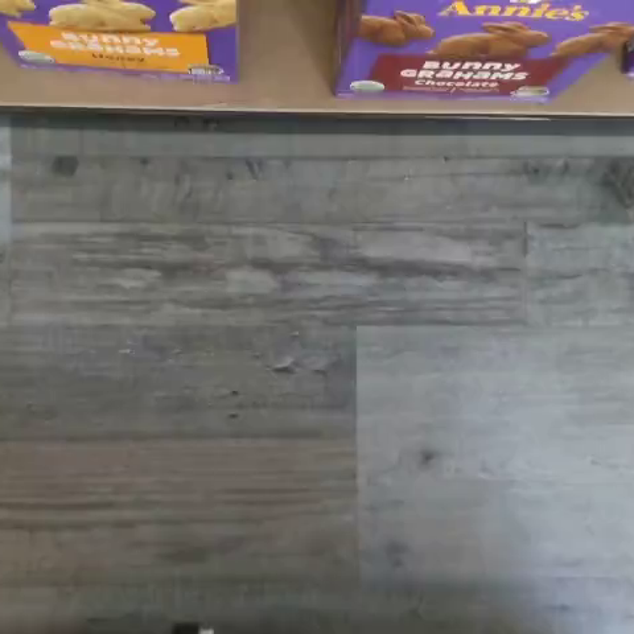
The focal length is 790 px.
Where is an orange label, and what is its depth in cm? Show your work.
Pixel: (128, 52)
Edge pixels: (23, 42), (207, 55)
Size in pixels = sqrt((207 - 23)**2 + (55 - 42)**2) = 184 px
True size ~ 10.4 cm
Distance = focal length * true size / size in pixels = 790 * 10.4 / 184 = 44.7 cm
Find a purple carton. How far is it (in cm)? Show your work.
Pixel: (152, 38)
Edge pixels: (0, 40), (237, 40)
Size in pixels = 237 - 0 = 237 px
True size ~ 13.6 cm
Distance = focal length * true size / size in pixels = 790 * 13.6 / 237 = 45.3 cm
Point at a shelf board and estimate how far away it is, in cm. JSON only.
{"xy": [287, 33], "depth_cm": 51.1}
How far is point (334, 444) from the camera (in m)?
0.58
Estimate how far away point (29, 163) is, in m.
0.57
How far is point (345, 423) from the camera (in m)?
0.58
